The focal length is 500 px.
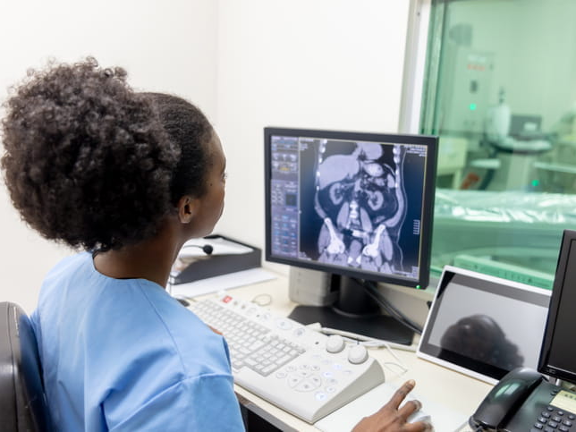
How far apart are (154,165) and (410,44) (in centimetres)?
106

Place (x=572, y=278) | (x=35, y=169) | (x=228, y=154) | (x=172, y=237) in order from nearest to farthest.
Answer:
(x=35, y=169)
(x=172, y=237)
(x=572, y=278)
(x=228, y=154)

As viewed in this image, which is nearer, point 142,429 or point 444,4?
point 142,429

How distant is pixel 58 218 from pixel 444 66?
128 centimetres

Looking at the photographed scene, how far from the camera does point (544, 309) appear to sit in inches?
46.4

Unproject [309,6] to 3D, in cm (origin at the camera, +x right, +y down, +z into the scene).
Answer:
(7, -71, 169)

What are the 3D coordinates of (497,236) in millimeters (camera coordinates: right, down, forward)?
(799, 78, 1892)

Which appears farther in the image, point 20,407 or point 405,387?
point 405,387

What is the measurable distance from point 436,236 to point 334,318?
19.7 inches

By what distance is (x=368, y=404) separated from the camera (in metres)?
1.05

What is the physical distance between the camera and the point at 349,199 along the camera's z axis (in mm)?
1410

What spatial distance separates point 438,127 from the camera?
5.33 feet

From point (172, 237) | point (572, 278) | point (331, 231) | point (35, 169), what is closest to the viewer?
point (35, 169)

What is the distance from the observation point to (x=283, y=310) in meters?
1.58

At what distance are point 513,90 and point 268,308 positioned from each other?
5.61 ft

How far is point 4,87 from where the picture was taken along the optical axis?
5.33ft

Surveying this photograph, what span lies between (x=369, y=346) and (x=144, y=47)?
1.35 meters

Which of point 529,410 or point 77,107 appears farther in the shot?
point 529,410

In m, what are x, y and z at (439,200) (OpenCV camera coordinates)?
(0.56, -0.06, 1.84)

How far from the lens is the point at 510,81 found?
7.99ft

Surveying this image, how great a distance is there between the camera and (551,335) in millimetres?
997

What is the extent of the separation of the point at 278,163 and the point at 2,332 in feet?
2.91

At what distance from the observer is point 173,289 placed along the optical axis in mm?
1673
